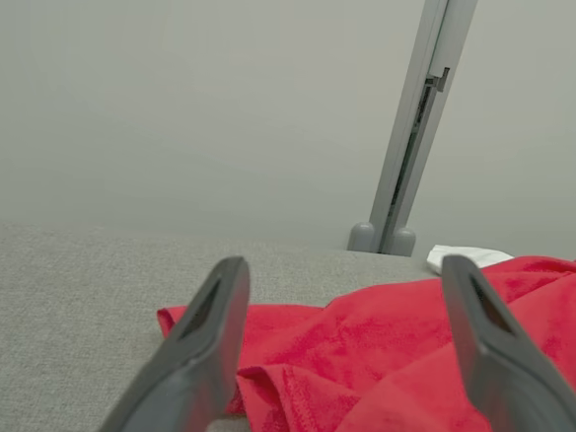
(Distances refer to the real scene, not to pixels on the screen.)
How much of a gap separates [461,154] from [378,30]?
225mm

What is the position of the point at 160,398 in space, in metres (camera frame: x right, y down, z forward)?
(-0.018, 0.026, 0.071)

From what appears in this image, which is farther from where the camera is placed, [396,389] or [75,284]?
[75,284]

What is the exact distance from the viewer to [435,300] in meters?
0.32

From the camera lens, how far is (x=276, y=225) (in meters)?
0.77

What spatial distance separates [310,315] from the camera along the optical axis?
300 millimetres

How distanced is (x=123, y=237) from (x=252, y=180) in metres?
0.33

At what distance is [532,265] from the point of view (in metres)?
0.39

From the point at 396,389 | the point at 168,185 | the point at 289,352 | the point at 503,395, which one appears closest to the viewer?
the point at 503,395

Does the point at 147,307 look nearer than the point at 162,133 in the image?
Yes

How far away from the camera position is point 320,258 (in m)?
0.43

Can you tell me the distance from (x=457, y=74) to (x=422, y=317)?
47.9 centimetres

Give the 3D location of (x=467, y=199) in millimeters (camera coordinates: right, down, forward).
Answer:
(290, -27, 756)

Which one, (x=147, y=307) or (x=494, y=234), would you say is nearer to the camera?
(x=147, y=307)

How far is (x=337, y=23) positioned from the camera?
642 millimetres

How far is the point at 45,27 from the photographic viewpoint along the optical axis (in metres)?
0.64

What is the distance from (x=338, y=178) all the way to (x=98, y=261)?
429 mm

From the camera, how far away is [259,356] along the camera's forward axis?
0.843ft

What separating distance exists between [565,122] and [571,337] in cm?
51.5

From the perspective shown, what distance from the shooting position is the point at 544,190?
2.467 ft

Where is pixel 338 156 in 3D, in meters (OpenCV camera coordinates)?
(0.077, -0.089, 0.720)

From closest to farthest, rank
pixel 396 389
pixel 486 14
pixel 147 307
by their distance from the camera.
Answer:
pixel 396 389 < pixel 147 307 < pixel 486 14

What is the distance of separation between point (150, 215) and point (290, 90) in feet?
0.91
